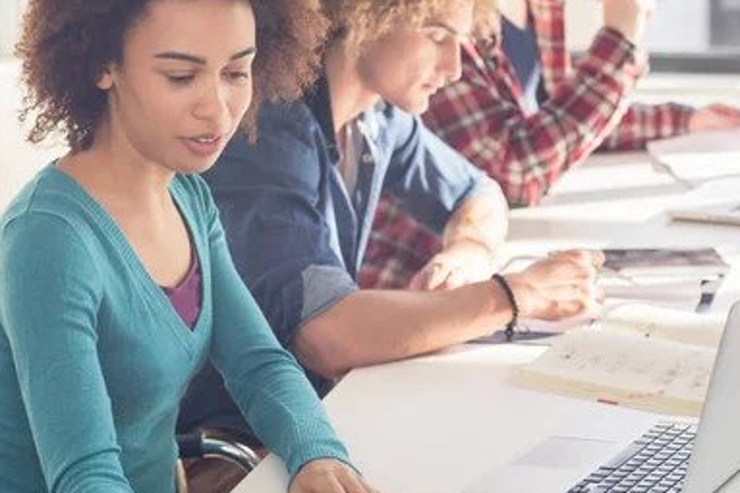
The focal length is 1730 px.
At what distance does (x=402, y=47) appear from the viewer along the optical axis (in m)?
2.33

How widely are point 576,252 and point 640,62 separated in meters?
1.09

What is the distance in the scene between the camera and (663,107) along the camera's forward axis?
3.77m

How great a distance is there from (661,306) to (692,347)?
301mm

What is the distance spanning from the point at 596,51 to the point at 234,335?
157cm

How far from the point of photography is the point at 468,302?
7.13 feet

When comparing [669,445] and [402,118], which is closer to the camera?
[669,445]

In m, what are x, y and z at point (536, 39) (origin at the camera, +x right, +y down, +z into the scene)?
(0.35, -0.44, 3.68)

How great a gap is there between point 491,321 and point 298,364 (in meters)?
0.30

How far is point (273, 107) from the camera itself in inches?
88.9

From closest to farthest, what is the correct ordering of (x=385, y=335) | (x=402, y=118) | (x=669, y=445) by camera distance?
(x=669, y=445), (x=385, y=335), (x=402, y=118)

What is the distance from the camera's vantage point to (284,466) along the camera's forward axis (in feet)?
5.70

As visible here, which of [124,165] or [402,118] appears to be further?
[402,118]

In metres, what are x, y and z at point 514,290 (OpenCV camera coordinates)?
(0.18, 0.06, 2.21)

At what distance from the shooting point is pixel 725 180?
327 centimetres

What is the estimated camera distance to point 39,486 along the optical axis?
1728mm

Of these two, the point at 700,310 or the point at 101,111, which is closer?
the point at 101,111

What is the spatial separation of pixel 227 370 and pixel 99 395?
31 centimetres

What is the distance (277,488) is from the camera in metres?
1.69

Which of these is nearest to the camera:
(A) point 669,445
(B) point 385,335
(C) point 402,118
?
(A) point 669,445

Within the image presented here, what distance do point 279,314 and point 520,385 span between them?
31 centimetres

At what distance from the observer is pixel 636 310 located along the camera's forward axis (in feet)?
7.39

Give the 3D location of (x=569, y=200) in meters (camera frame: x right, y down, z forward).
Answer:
(0.37, -0.09, 3.20)
